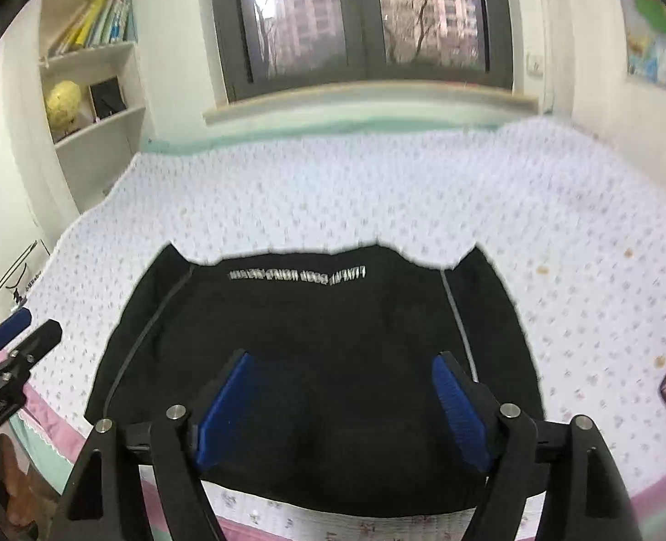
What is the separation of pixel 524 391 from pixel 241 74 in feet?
4.54

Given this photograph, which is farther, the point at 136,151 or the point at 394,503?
the point at 136,151

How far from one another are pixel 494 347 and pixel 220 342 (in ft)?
0.92

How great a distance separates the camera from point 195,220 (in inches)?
25.93

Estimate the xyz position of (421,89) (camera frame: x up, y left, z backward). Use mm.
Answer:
(645, -303, -808)

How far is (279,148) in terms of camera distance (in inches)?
35.78

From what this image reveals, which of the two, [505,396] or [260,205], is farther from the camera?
[260,205]

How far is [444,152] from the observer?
73.7 centimetres

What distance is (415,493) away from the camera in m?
0.15

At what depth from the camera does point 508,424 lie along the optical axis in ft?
0.19

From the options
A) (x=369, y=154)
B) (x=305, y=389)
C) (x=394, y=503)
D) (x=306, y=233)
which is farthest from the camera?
(x=369, y=154)

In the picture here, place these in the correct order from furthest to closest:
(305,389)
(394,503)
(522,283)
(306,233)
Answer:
1. (306,233)
2. (522,283)
3. (305,389)
4. (394,503)

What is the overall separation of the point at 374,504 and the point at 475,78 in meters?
1.27

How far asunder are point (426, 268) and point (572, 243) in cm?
34.5

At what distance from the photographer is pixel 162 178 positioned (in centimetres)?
94.1

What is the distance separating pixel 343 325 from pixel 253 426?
4.93 inches

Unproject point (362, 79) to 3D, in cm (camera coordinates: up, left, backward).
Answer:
(75.4, -10.8, -91.1)

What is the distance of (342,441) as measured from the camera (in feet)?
0.62

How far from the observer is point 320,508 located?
164mm

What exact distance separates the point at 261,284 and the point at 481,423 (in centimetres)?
28.6

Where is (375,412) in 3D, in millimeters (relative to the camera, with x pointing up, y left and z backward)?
(-116, -34, -206)

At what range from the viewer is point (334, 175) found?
2.372ft

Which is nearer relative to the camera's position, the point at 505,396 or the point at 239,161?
the point at 505,396
